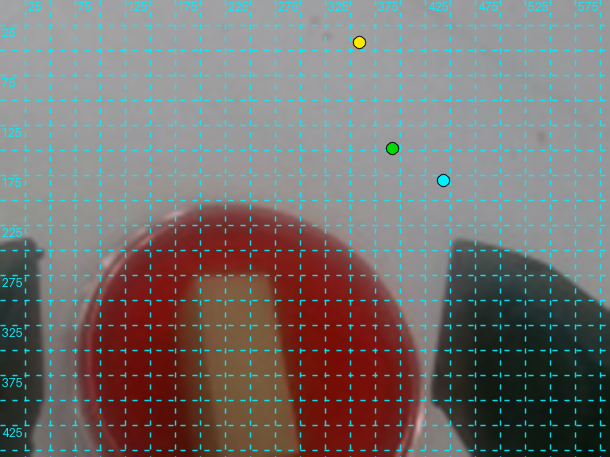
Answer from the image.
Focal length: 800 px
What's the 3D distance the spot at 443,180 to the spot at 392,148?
0.017 meters
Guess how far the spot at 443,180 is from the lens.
0.234 meters
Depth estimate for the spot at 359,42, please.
0.248 meters
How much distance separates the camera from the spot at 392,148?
0.233 meters
